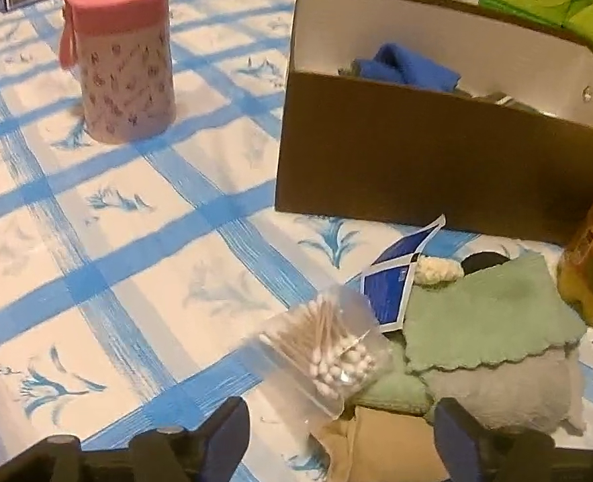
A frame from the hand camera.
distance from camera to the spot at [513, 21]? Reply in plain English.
The range from the camera to the spot at [513, 21] is 0.48 metres.
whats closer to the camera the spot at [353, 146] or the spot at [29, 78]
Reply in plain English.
In the comparison between the spot at [353, 146] and the spot at [29, 78], the closer to the camera is the spot at [353, 146].
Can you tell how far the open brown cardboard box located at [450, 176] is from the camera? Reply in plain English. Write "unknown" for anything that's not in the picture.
The open brown cardboard box located at [450, 176] has a depth from the camera of 0.35 metres.
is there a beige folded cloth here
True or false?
true
